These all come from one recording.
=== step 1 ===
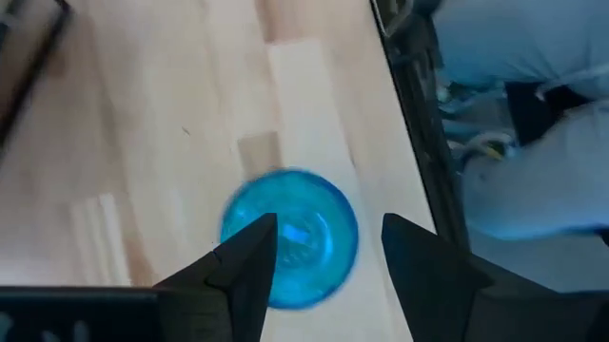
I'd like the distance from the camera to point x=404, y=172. 244 millimetres
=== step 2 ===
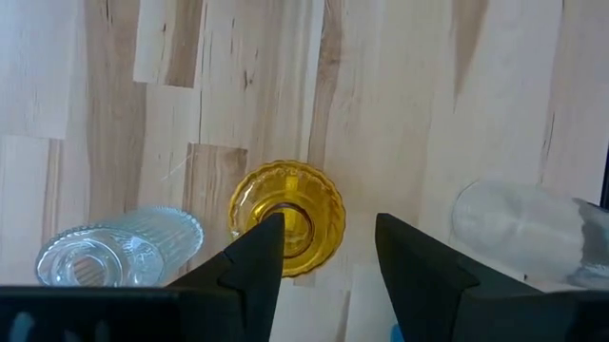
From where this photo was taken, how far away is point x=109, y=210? 224 millimetres
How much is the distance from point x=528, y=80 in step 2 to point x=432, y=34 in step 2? 81 millimetres
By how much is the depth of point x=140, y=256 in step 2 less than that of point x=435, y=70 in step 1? 62 millimetres
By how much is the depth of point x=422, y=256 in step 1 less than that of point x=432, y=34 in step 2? 147 millimetres
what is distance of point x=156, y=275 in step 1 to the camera 217 millimetres
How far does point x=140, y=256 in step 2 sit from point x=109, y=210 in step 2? 89 millimetres
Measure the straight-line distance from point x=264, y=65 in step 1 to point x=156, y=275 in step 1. 176 millimetres
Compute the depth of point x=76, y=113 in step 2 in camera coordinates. 220 millimetres
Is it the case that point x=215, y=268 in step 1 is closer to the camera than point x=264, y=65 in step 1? Yes
